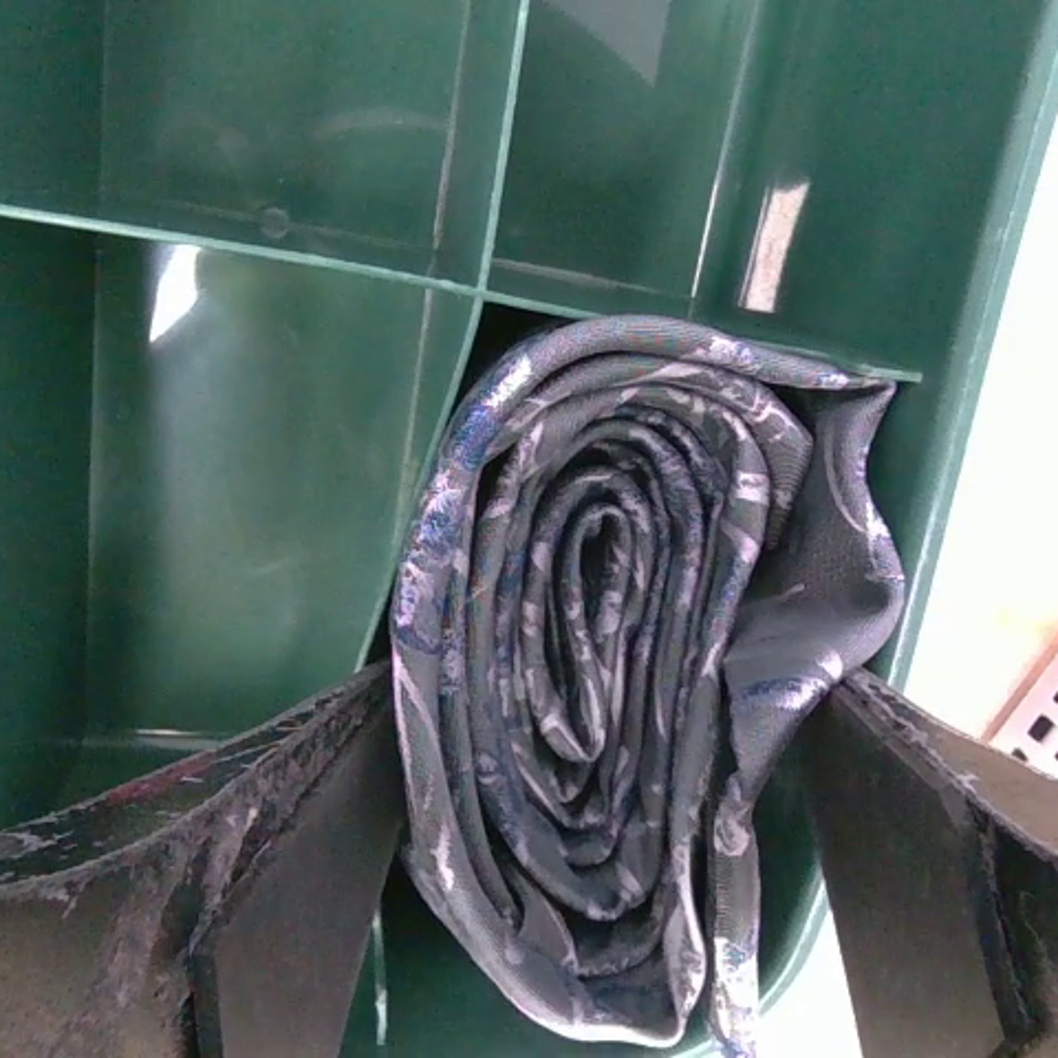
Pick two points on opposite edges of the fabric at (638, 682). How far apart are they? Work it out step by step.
Actual size ≈ 5.2 cm
Opposite edges: (394, 609), (795, 730)
Apparent size = √((795 - 394)² + (730 - 609)²) = 419 px
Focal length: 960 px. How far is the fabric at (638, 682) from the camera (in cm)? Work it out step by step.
Depth = focal length × actual size / apparent size = 960 × 5.2 / 419 = 11.9 cm
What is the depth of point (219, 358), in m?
0.176
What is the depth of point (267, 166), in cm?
16.7
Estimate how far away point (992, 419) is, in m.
0.223
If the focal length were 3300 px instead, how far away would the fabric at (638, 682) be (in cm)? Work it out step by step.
Depth = focal length × actual size / apparent size = 3300 × 5.2 / 419 = 41.0 cm
